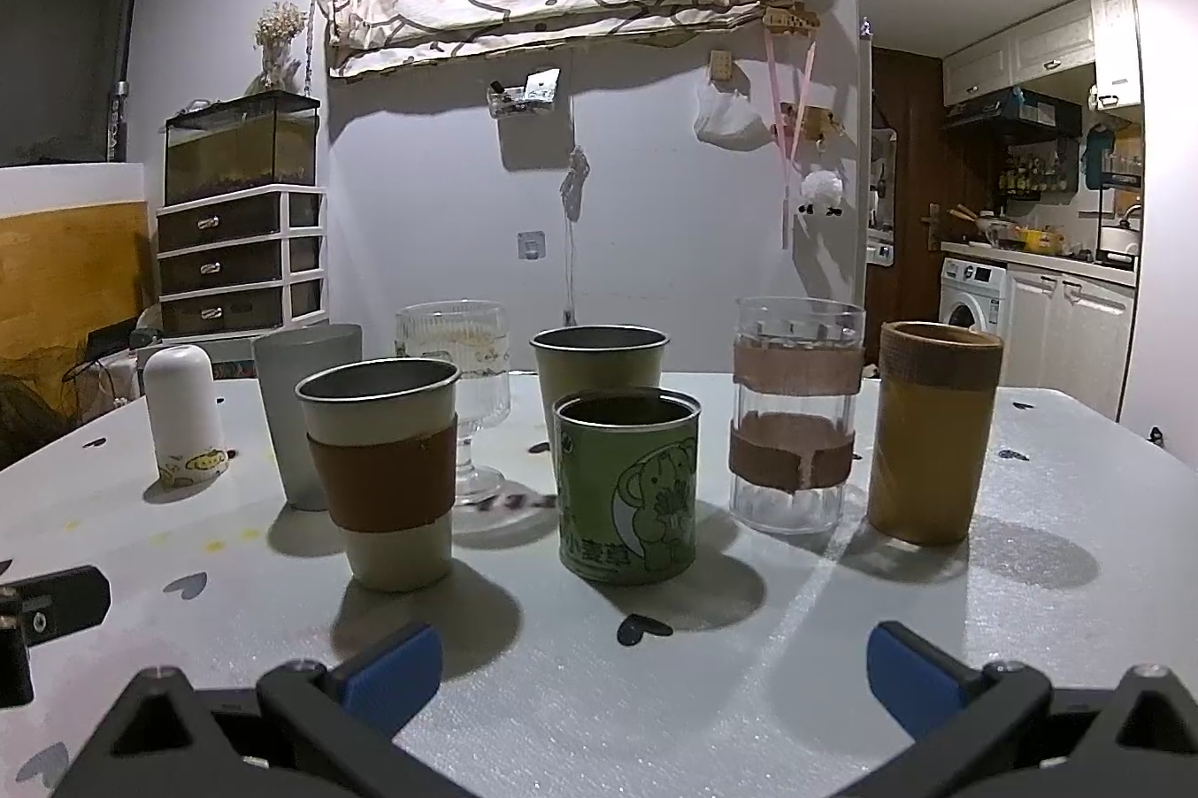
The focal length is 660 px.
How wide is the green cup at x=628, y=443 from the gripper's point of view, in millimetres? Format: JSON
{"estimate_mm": 68}
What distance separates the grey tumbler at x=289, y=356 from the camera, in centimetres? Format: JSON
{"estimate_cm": 34.8}
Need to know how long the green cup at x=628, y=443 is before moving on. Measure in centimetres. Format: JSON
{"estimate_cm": 10.7}
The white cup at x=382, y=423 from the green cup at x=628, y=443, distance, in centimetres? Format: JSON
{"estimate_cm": 11.1}
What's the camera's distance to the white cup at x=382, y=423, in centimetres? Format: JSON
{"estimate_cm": 26.8}
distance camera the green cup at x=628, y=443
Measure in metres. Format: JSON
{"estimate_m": 0.300}
